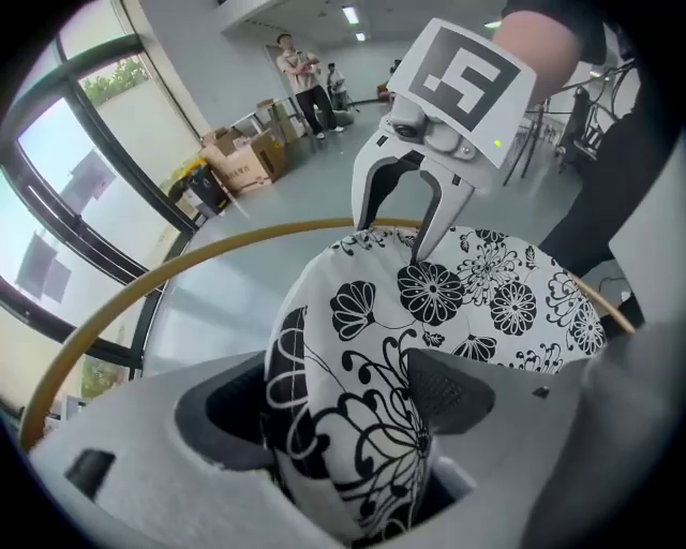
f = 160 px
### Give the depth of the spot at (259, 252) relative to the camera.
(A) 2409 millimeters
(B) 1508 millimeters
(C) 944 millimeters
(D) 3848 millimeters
(C)

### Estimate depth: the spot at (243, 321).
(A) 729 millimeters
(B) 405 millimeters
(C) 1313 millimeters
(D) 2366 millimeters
(A)

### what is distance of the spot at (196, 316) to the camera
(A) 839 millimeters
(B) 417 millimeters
(A)

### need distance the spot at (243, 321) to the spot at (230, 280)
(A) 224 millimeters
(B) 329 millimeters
(B)

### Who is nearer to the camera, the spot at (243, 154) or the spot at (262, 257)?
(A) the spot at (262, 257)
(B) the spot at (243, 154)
(A)

